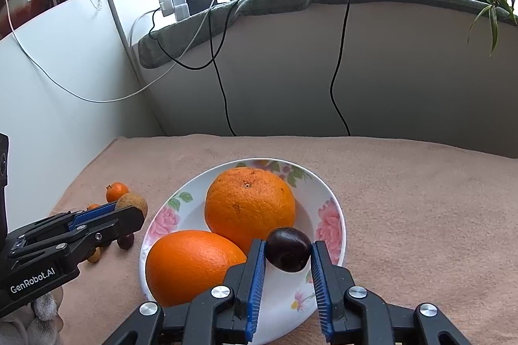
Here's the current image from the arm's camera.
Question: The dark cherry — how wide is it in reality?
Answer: 2.3 centimeters, roughly.

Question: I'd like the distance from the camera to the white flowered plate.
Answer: I'd say 17.8 centimeters.

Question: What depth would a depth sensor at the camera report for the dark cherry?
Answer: Close to 11.2 centimeters.

